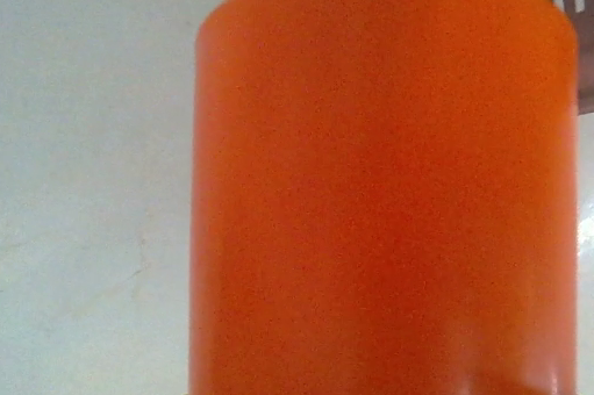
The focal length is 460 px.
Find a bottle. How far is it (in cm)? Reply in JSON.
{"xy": [378, 246], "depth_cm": 5.2}
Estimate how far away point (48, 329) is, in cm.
18.2
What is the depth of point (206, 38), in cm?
6.2
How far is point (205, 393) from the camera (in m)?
0.06
